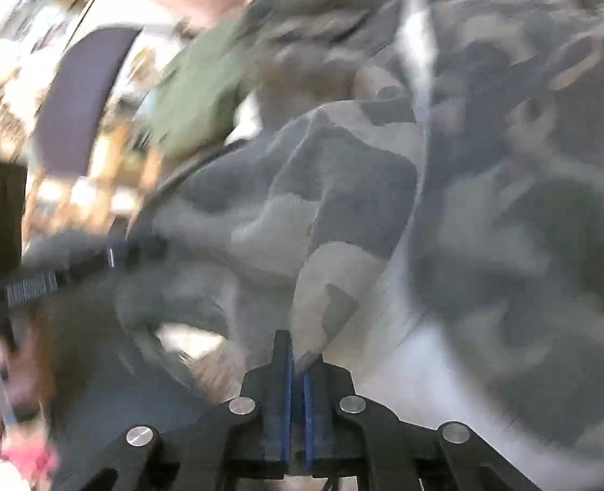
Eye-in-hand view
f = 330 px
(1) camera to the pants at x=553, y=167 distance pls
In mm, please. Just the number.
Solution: 164
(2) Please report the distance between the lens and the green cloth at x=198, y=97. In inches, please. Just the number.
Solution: 18.6
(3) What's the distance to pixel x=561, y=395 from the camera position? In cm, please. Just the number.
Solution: 13.3
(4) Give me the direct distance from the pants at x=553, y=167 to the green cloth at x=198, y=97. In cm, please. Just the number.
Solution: 48.4
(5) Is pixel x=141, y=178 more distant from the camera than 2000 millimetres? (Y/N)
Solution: N
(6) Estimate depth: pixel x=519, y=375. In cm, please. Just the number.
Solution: 15.4
